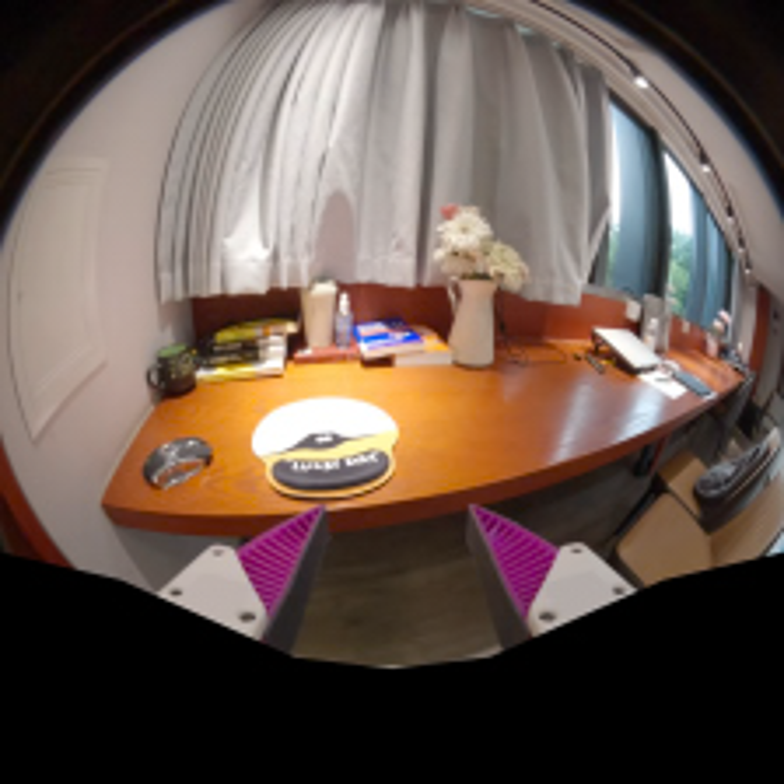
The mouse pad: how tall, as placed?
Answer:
2.1 centimeters
